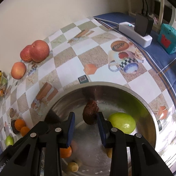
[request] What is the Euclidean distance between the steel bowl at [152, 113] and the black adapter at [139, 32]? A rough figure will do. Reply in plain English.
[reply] The vector from the steel bowl at [152, 113] to the black adapter at [139, 32] has a length of 21 cm.
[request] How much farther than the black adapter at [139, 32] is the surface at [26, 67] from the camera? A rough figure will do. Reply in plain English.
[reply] The distance from the camera to the surface at [26, 67] minus the distance to the black adapter at [139, 32] comes out to 12 cm.
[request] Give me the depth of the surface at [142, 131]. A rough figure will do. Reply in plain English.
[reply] Looking through the camera, the surface at [142, 131] is about 11 cm away.
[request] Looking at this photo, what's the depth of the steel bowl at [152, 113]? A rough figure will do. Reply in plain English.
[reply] The camera sees the steel bowl at [152, 113] at a depth of 10 cm.
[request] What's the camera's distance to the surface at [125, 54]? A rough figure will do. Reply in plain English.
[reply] The camera sees the surface at [125, 54] at a depth of 18 cm.
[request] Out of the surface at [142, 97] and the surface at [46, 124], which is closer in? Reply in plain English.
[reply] In the depth comparison of the surface at [142, 97] and the surface at [46, 124], the closer one is the surface at [46, 124].
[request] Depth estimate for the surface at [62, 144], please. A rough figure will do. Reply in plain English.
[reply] The surface at [62, 144] is at a depth of 6 cm.
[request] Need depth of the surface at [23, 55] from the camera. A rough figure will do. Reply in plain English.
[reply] From the look of it, the surface at [23, 55] is 24 cm from the camera.
